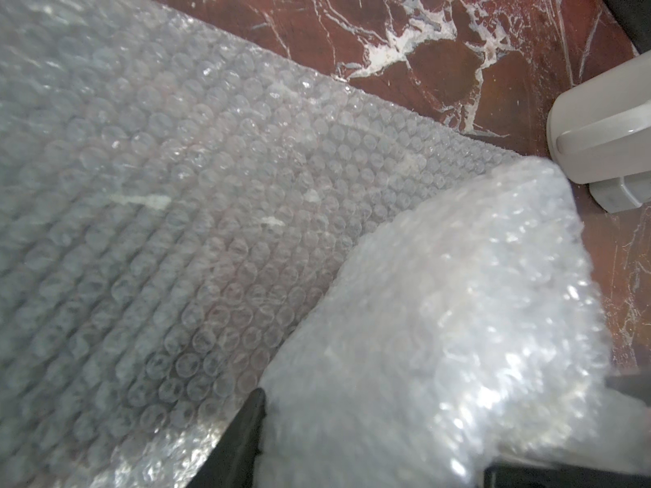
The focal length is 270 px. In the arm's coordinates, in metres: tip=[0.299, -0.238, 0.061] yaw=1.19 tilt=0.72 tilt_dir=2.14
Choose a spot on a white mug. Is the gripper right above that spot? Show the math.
White mug: at (636, 120)
Where the gripper would land: (286, 360)
Offset right in the image ~ 0.223 m
Offset up in the image ~ 0.135 m
Image right, in the arm's axes = (cos(yaw), sin(yaw)) = (cos(1.19), sin(1.19)) = (0.372, 0.928)
Image up, in the arm's axes = (-sin(yaw), cos(yaw)) = (-0.928, 0.372)
Move = offset right * image right + offset up * image up = 0.223 * (0.372, 0.928) + 0.135 * (-0.928, 0.372) = (-0.042, 0.257) m
New position = tip + move = (0.299, -0.238) + (-0.042, 0.257) = (0.257, 0.019) m
Distance to move = sqrt((-0.042)**2 + 0.257**2) = 0.260 m
Lined up (within 0.02 m)? 0.260 >= 0.02, so no
